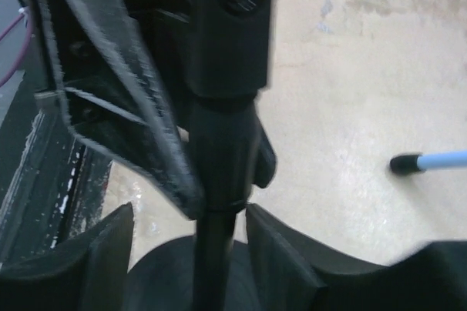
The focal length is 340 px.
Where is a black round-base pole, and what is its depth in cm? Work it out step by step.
Pixel: (403, 164)
Opposite edges: (390, 167), (417, 162)
Size in the image = sqrt((417 - 390)^2 + (167 - 162)^2) = 27 px
Actual size ≈ 2.4 cm
Distance from the camera = focal length * actual size / size in the image = 340 * 2.4 / 27 = 30.2 cm
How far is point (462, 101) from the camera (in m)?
0.346
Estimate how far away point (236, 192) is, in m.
0.110
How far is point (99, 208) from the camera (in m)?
0.342
